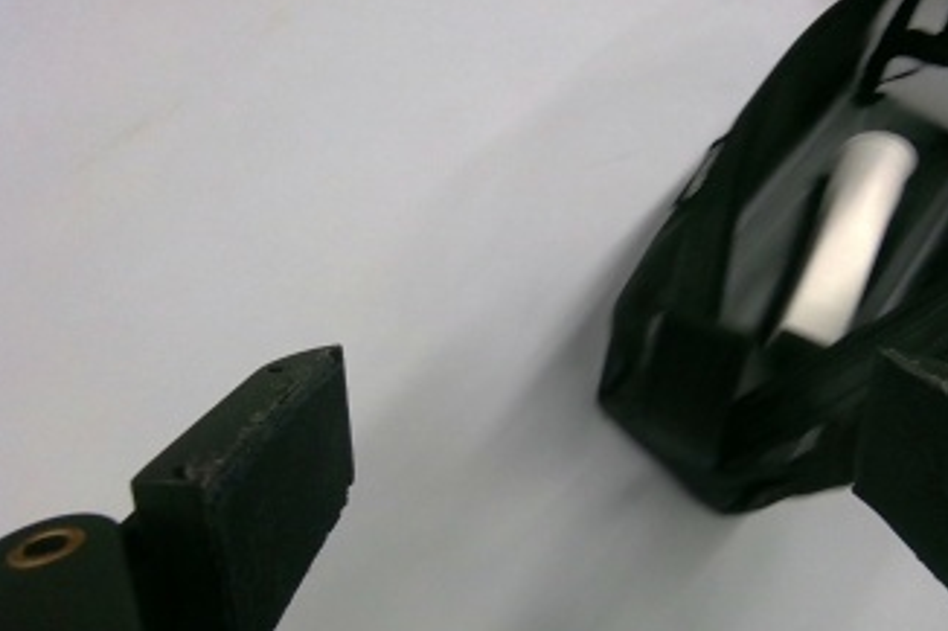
- the pale slip breadth: 0.02 m
